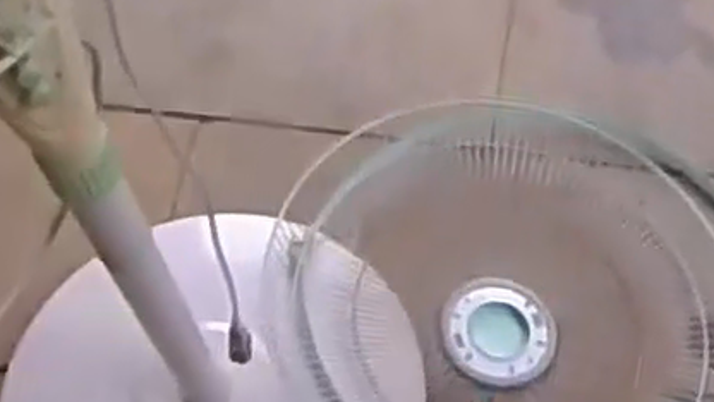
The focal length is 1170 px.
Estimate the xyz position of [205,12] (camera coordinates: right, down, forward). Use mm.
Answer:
(-169, -210, 1334)

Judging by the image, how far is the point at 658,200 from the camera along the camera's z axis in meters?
1.139

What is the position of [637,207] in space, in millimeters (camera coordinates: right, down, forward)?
(276, 6, 1137)

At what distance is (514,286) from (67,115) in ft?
1.915

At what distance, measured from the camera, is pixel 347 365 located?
1.033 meters

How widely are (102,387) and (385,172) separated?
0.331 meters

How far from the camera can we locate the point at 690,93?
1.219 meters

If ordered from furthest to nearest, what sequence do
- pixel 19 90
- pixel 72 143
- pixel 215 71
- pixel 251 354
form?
1. pixel 215 71
2. pixel 251 354
3. pixel 72 143
4. pixel 19 90

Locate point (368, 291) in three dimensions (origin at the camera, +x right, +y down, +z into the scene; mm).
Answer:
(11, 83, 1082)

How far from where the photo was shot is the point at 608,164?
3.823 feet

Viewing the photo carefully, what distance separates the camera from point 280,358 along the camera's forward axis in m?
1.017

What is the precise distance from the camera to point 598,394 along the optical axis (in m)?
1.050

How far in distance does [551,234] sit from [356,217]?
19.2cm

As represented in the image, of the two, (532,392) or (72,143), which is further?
(532,392)

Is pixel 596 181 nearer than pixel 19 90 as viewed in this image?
No

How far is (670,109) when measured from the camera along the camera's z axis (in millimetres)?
1206

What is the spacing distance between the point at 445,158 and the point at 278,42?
0.873 feet

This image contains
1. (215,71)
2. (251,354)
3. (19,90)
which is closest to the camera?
(19,90)

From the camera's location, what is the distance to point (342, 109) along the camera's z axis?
1.257m

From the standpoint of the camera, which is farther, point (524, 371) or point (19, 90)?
point (524, 371)

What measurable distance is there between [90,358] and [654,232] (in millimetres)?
540

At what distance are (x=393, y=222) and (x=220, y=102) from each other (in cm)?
25.4

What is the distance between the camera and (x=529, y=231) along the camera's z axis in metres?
1.138
